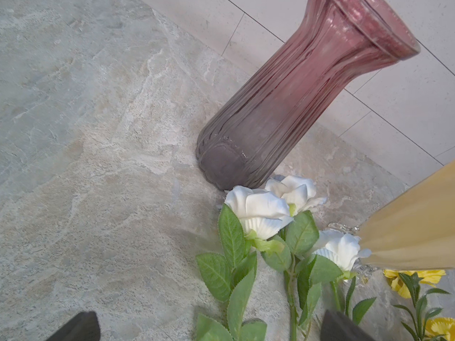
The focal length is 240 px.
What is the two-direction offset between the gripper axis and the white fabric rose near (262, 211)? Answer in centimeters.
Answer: Right: 5.3 centimeters, then down: 5.4 centimeters.
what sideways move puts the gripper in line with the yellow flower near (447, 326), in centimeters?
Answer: Right: 32.6 centimeters.
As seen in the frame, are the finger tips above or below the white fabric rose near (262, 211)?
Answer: Below.
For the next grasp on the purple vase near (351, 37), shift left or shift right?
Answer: Right.
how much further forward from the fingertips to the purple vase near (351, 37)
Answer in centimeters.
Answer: Approx. 12.3 centimeters.
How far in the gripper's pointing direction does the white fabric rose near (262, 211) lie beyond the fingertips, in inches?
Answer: Approx. 5.9 inches.
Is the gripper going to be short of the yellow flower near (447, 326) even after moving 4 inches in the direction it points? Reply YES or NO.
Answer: YES.
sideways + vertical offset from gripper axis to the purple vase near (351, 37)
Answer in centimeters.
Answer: Right: 9.3 centimeters, then up: 9.5 centimeters.
